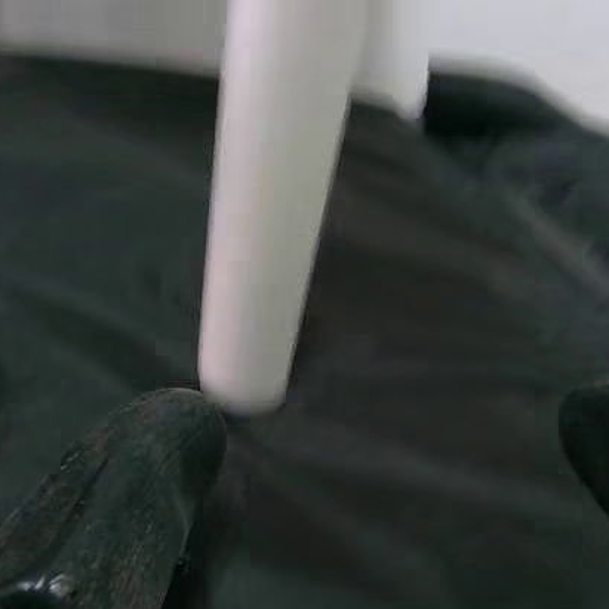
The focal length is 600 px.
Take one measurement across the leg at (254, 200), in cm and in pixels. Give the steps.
True size ≈ 2.5 cm
Edge pixels: (212, 196), (324, 208)
Apparent size = √((324 − 212)² + (208 − 196)²) = 113 px
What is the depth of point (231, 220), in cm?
12.9
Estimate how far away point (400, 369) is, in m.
0.18
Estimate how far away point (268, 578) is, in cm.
10.5
